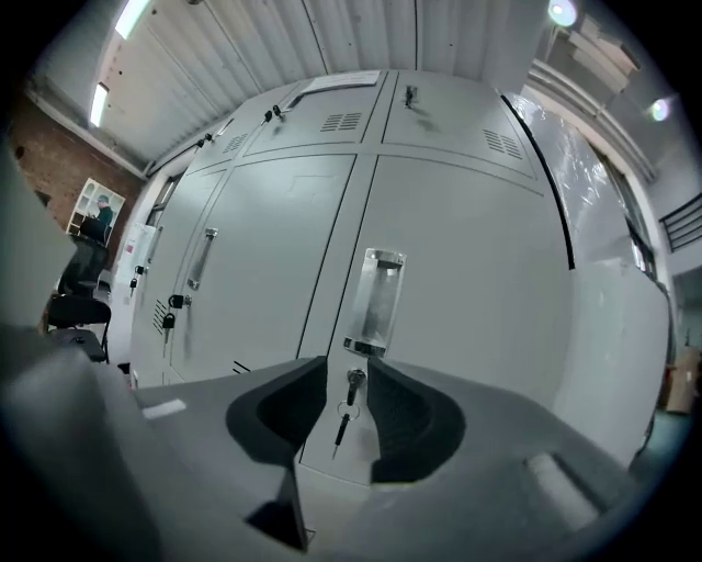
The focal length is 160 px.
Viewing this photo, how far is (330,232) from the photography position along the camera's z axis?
0.610 ft

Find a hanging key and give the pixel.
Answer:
[343, 423]

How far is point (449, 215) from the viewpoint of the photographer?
0.164 metres

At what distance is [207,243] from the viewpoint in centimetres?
22.8

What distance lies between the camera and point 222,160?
289 mm

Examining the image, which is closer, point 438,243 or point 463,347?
point 463,347

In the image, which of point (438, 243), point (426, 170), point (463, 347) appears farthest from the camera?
point (426, 170)

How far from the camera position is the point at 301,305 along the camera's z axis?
17.3cm

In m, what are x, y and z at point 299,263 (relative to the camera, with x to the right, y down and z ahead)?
(-0.055, -0.015, 0.184)

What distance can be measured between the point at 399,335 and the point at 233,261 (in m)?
0.233

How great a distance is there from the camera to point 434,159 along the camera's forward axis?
18.3 cm

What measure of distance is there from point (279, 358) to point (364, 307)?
11.0 centimetres

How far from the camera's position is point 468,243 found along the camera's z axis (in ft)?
0.504

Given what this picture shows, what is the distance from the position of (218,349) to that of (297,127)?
41.1 centimetres

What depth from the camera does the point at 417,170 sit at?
18.4cm

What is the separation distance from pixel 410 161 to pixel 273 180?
0.673 ft

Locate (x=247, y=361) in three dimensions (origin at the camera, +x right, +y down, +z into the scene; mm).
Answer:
(-123, 103, 171)

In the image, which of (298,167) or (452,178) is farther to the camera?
(298,167)
